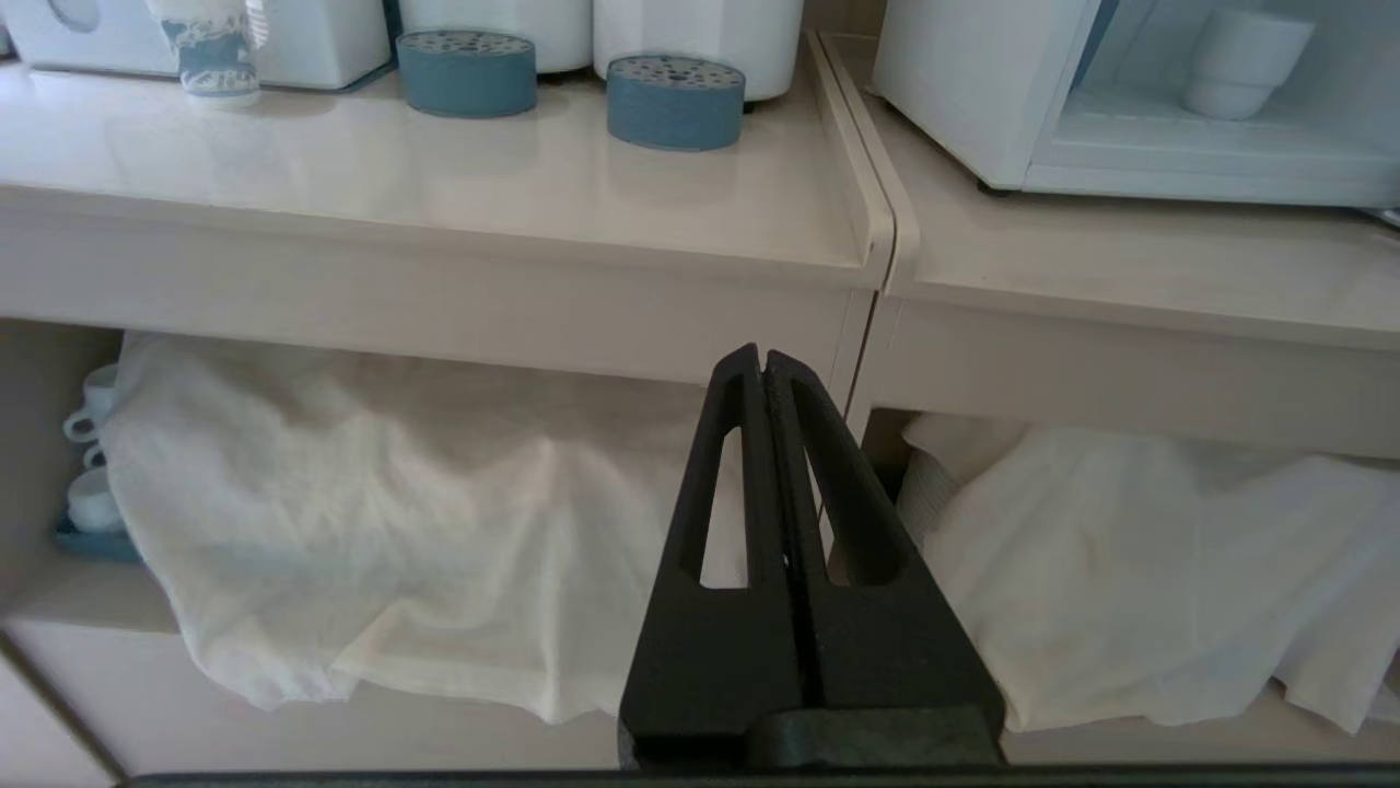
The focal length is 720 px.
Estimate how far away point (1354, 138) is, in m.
0.597
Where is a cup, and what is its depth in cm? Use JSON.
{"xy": [1251, 42], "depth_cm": 56.4}
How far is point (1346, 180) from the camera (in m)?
0.566
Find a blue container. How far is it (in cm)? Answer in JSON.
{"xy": [464, 67], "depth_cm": 60.4}
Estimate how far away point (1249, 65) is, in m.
0.571
